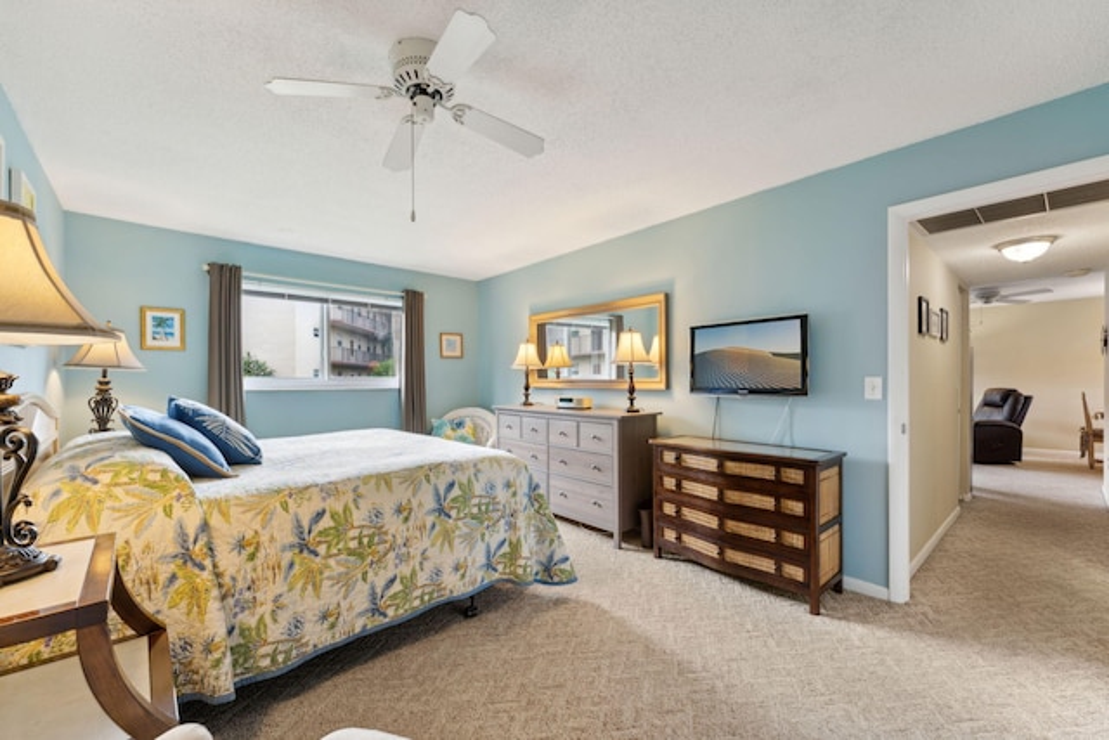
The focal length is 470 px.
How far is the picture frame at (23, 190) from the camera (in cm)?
219.5
